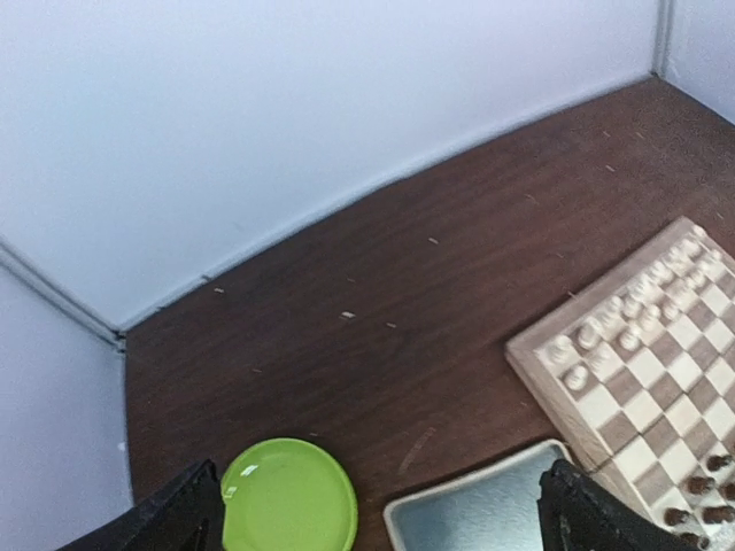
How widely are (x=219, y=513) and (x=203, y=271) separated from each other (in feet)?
1.767

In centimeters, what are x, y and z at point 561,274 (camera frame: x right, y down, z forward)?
(20.4, -1.3, 39.8)

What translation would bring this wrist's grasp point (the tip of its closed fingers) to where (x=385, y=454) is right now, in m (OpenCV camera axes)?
(0.006, 0.107, 0.253)

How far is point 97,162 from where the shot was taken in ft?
1.273

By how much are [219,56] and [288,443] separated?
436mm

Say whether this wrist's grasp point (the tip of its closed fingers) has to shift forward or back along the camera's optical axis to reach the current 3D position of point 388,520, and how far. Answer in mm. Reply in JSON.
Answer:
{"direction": "forward", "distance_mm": 205}

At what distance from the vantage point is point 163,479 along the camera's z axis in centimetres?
38.4

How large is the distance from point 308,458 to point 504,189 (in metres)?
0.407

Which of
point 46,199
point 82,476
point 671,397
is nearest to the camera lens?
point 671,397

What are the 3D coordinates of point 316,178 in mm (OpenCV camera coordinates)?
(-89, -156, 541)

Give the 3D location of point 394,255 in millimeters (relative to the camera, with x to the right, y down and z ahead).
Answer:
(21, -38, 477)

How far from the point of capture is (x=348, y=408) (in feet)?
1.255

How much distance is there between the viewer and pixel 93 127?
0.358 meters

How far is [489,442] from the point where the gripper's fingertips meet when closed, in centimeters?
26.8

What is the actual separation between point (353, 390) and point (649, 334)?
304mm

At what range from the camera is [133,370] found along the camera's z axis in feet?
1.627

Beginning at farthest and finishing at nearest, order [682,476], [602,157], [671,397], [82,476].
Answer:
[602,157]
[82,476]
[671,397]
[682,476]

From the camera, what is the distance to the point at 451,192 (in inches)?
20.18

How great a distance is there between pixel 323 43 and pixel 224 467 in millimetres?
511

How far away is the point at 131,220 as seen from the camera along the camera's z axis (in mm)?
464

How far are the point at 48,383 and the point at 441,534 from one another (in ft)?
1.698

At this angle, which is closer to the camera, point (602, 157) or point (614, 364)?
point (614, 364)

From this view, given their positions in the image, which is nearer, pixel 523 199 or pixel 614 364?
pixel 614 364

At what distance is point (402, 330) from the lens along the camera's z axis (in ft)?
1.366

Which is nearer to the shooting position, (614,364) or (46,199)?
(614,364)

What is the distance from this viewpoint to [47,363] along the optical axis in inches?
15.66

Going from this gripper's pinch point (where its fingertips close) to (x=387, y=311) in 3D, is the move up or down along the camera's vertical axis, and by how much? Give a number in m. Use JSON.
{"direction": "up", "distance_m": 0.024}
